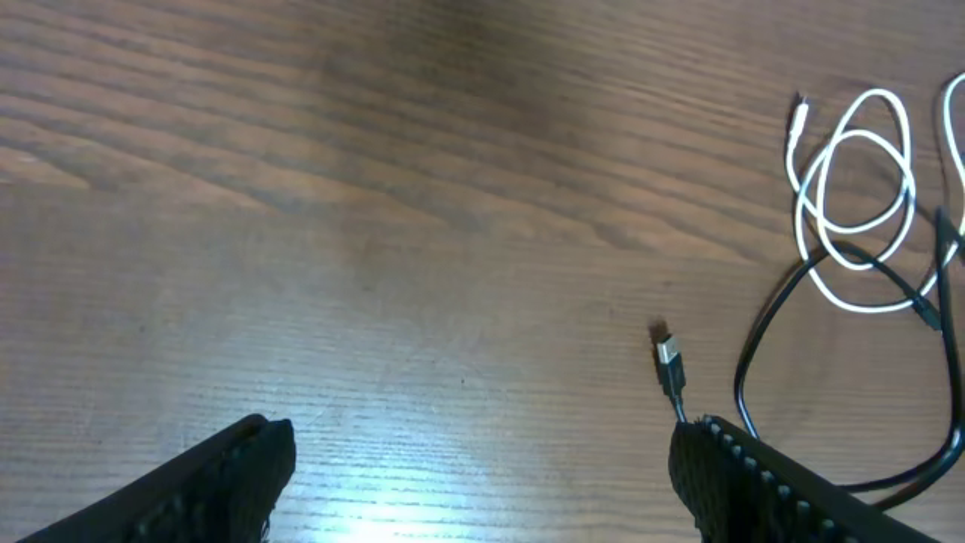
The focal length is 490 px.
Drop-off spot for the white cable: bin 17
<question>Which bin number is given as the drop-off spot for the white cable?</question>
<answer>The white cable's drop-off spot is bin 17.</answer>
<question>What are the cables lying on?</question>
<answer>The cables are lying on a brown wooden surface.</answer>
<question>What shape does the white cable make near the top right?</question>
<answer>The white cable is curled into rounded loops.</answer>
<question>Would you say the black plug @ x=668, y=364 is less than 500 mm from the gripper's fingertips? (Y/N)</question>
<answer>Y</answer>
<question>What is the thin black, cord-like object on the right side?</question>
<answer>It is a black cable with a plug on its end.</answer>
